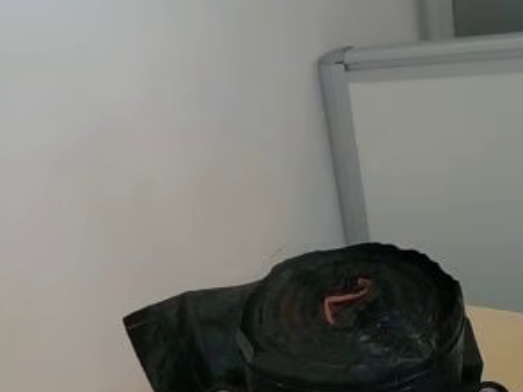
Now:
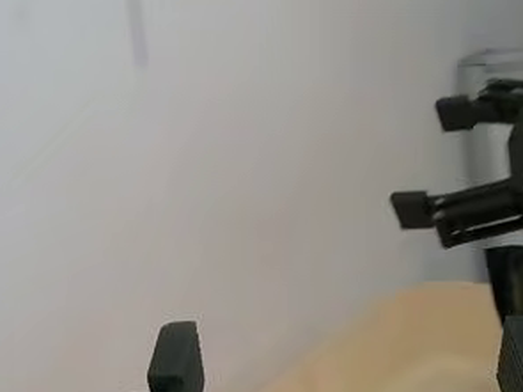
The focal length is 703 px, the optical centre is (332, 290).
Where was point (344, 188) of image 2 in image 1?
[199, 197]
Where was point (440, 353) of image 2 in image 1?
hidden
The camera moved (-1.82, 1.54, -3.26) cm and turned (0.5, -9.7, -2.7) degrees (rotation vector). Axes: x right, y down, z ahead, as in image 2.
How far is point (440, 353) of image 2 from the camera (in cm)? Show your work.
Match in image 1: hidden, so can't triangulate
Estimated depth ≈ 64.7 cm
